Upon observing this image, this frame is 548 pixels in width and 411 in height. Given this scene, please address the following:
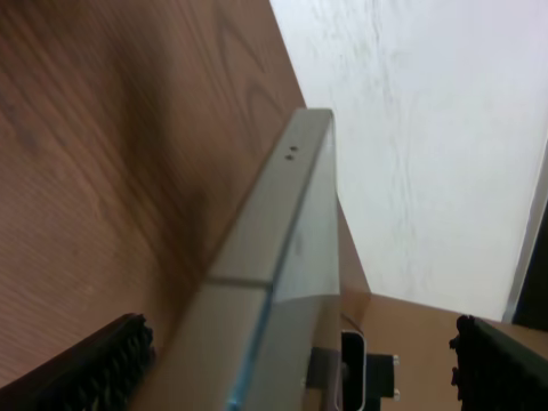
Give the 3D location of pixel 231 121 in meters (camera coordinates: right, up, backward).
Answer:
(-0.051, 0.104, -0.467)

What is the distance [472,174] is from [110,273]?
21.14 inches

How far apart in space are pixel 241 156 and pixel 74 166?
216 millimetres

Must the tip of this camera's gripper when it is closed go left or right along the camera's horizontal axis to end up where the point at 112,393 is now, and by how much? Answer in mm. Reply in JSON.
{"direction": "left", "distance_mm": 45}

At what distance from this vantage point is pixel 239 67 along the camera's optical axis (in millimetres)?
465

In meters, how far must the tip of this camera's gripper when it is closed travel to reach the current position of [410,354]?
1.009

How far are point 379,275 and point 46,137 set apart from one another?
0.895 m

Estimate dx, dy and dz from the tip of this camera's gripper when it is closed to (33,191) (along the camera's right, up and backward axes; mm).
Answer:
(-188, 45, -201)

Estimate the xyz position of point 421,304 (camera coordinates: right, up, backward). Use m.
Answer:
(0.436, -0.291, -1.050)

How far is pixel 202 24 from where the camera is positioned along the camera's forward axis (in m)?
0.405

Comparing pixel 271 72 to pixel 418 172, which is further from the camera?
pixel 418 172

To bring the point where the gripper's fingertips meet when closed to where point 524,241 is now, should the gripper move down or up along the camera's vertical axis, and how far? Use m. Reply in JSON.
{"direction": "down", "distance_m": 0.034}

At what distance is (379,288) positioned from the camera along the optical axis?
1.082 metres

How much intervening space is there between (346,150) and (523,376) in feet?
2.027

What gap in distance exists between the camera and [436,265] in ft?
2.783

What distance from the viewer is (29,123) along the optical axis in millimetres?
286

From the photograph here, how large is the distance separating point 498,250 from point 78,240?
0.727 meters

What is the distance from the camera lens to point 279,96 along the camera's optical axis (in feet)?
1.791

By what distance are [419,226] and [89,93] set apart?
2.122 ft

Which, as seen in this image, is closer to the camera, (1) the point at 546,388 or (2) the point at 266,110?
(1) the point at 546,388

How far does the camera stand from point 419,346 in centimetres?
96.9

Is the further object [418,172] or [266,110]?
[418,172]

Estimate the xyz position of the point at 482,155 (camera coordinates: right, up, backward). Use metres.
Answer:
(0.322, 0.077, -0.541)

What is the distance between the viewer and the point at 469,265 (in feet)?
2.588

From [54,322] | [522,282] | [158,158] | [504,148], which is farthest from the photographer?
[522,282]

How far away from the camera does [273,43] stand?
51.6 centimetres

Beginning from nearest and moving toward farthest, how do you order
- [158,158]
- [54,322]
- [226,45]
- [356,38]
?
1. [54,322]
2. [158,158]
3. [226,45]
4. [356,38]
